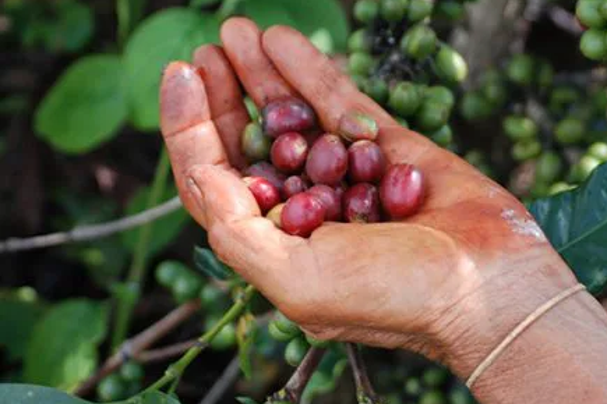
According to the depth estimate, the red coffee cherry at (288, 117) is 45.7 centimetres from the camera.
